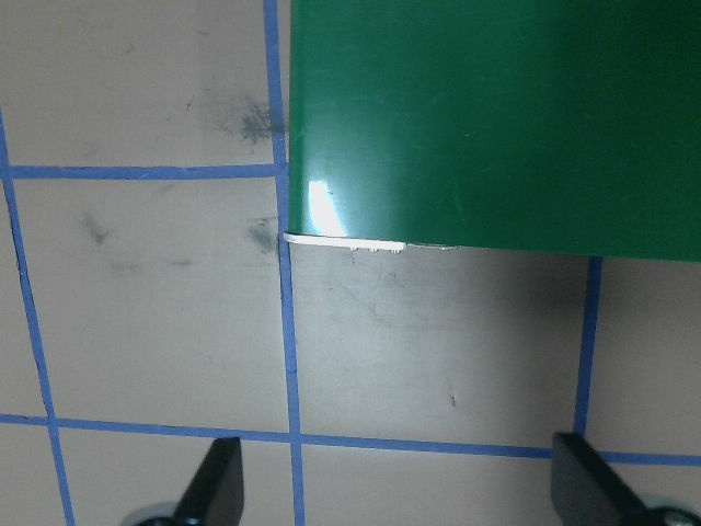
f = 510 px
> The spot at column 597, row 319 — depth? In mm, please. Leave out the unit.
394
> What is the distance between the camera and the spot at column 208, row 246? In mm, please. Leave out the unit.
424
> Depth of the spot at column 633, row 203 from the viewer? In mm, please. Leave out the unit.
309
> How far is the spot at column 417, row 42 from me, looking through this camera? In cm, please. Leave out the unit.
30.3
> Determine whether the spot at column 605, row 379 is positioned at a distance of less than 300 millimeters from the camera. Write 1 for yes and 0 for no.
0
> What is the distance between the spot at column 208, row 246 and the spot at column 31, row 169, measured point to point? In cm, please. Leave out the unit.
16.6
